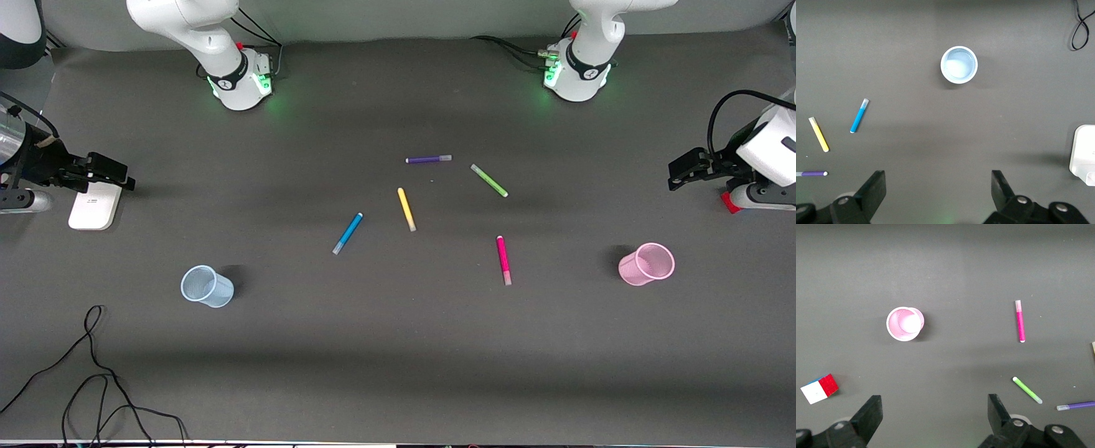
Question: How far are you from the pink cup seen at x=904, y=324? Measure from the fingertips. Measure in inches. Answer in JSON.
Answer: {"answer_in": 16.8}

